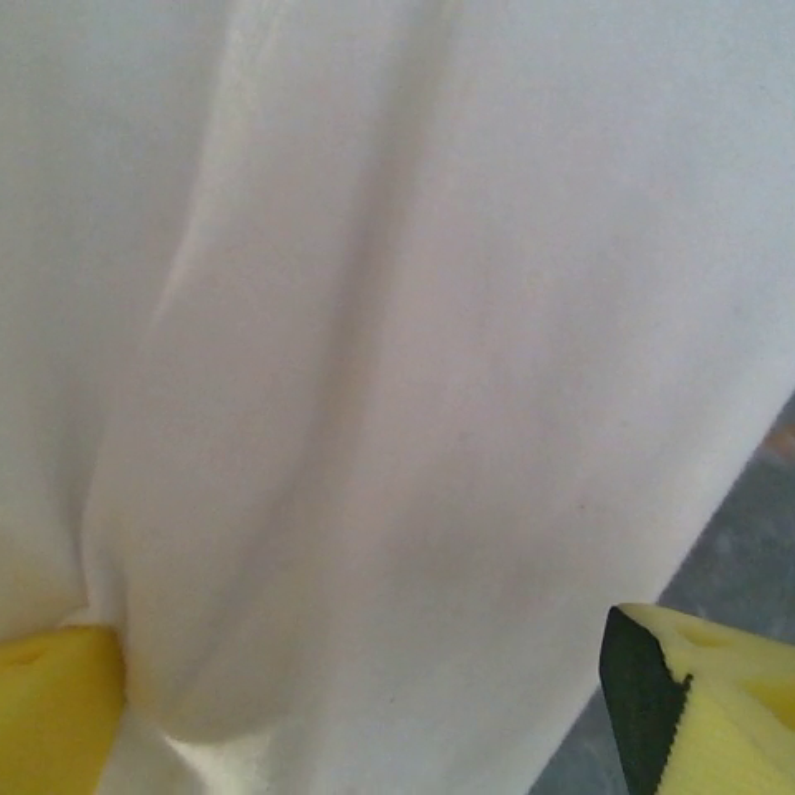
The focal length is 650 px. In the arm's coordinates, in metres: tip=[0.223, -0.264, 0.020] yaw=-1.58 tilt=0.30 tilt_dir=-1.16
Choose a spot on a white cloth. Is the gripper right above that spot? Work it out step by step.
White cloth: at (517, 260)
Going straight down, the gripper lands at: (345, 610)
Offset right in the picture: about 0.027 m
Offset up in the picture: about 0.051 m
Picture right, in the arm's axes = (cos(yaw), sin(yaw)) = (cos(-1.58), sin(-1.58)) = (-0.009, -1.000)
Picture up, in the arm's axes = (-sin(yaw), cos(yaw)) = (1.000, -0.009)
Move = offset right * picture right + offset up * picture up = 0.027 * (-0.009, -1.000) + 0.051 * (1.000, -0.009) = (0.051, -0.027) m
Goal = tip + move = (0.223, -0.264) + (0.051, -0.027) = (0.274, -0.291) m
Length of the move = sqrt(0.051^2 + (-0.027)^2) = 0.058 m
Lined up (within 0.02 m)? 0.058 >= 0.02, so no
